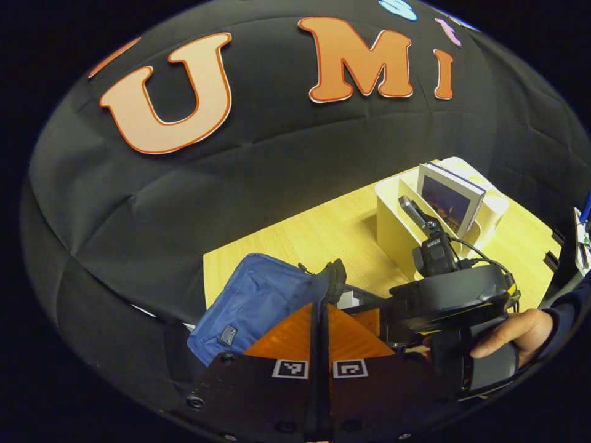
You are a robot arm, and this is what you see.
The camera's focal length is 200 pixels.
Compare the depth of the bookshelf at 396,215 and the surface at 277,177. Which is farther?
Looks like the surface at 277,177.
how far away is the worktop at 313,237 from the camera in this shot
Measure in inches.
23.6 inches or so.
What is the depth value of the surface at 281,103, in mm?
I'd estimate 382 millimeters.
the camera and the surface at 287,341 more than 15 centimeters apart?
No.
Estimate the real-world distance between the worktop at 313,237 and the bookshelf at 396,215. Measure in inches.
Just about 11.4 inches.
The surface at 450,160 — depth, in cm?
That's 44.9 centimeters.
